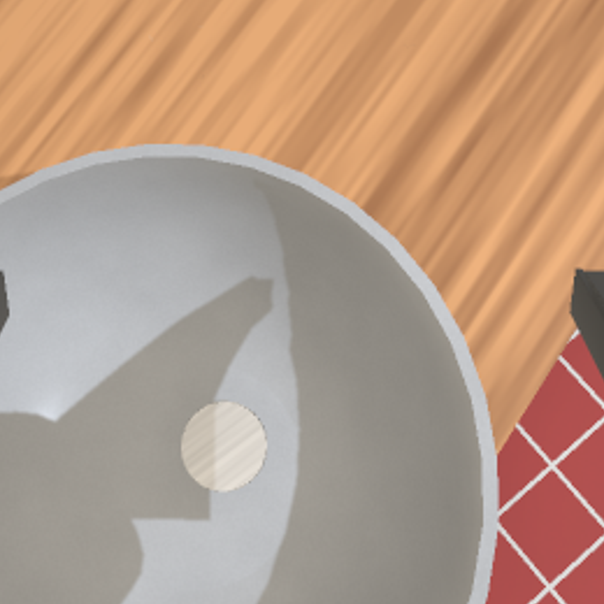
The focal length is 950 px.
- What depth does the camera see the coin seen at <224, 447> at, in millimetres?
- About 254 mm
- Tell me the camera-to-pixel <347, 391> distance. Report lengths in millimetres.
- About 249 mm
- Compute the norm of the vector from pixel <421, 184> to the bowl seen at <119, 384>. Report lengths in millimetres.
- About 100 mm
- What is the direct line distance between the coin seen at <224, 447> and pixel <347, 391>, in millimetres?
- About 35 mm
